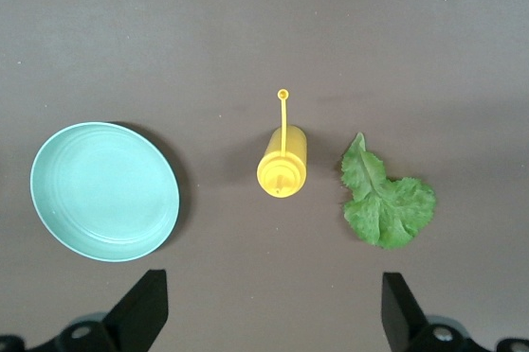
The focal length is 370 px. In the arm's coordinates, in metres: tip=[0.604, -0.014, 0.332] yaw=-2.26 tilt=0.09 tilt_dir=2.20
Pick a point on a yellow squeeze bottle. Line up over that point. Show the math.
Yellow squeeze bottle: at (282, 168)
Going straight down, the gripper lands at: (292, 171)
Offset right in the picture ≈ -0.010 m
Offset up in the picture ≈ 0.003 m
Picture right, in the arm's axes = (cos(yaw), sin(yaw)) = (cos(-2.26), sin(-2.26)) = (-0.636, -0.772)
Picture up, in the arm's axes = (-sin(yaw), cos(yaw)) = (0.772, -0.636)
Move = offset right × picture right + offset up × picture up = -0.010 × (-0.636, -0.772) + 0.003 × (0.772, -0.636) = (0.009, 0.006) m
New position = tip + move = (0.604, -0.014) + (0.009, 0.006) = (0.613, -0.008) m
Distance to move = √(0.009² + 0.006²) = 0.011 m
Lined up before moving (within 0.02 m)? 0.011 < 0.02, so yes
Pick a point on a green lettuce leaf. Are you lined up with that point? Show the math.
Green lettuce leaf: at (387, 212)
Going straight down, the gripper lands at: (292, 171)
Offset right in the picture ≈ 0.121 m
Offset up in the picture ≈ -0.098 m
Picture right, in the arm's axes = (cos(yaw), sin(yaw)) = (cos(-2.26), sin(-2.26)) = (-0.636, -0.772)
Picture up, in the arm's axes = (-sin(yaw), cos(yaw)) = (0.772, -0.636)
Move = offset right × picture right + offset up × picture up = 0.121 × (-0.636, -0.772) + (-0.098) × (0.772, -0.636) = (-0.153, -0.031) m
New position = tip + move = (0.604, -0.014) + (-0.153, -0.031) = (0.451, -0.045) m
Distance to move = √((-0.153)² + (-0.031)²) = 0.156 m
Lined up (within 0.02 m)? 0.156 ≥ 0.02, so no
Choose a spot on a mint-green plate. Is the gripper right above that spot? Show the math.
Mint-green plate: at (104, 190)
Going straight down, the gripper lands at: (292, 171)
Offset right in the picture ≈ -0.267 m
Offset up in the picture ≈ -0.067 m
Picture right, in the arm's axes = (cos(yaw), sin(yaw)) = (cos(-2.26), sin(-2.26)) = (-0.636, -0.772)
Picture up, in the arm's axes = (-sin(yaw), cos(yaw)) = (0.772, -0.636)
Move = offset right × picture right + offset up × picture up = -0.267 × (-0.636, -0.772) + (-0.067) × (0.772, -0.636) = (0.118, 0.249) m
New position = tip + move = (0.604, -0.014) + (0.118, 0.249) = (0.722, 0.235) m
Distance to move = √(0.118² + 0.249²) = 0.276 m
Lined up (within 0.02 m)? 0.276 ≥ 0.02, so no
